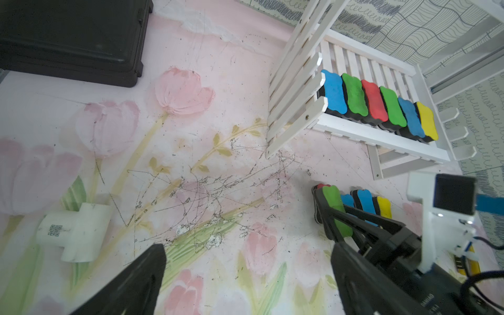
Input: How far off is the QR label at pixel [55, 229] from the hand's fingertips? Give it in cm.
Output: 24.4 centimetres
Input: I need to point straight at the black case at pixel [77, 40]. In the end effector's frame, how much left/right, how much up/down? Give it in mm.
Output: left by 246 millimetres and up by 110 millimetres
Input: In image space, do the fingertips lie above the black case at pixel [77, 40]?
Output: no
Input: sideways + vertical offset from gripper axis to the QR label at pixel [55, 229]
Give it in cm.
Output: left by 21.9 centimetres and down by 7.4 centimetres
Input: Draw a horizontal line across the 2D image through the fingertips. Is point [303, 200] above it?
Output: yes
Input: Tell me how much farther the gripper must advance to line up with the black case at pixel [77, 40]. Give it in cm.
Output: 23.4 centimetres
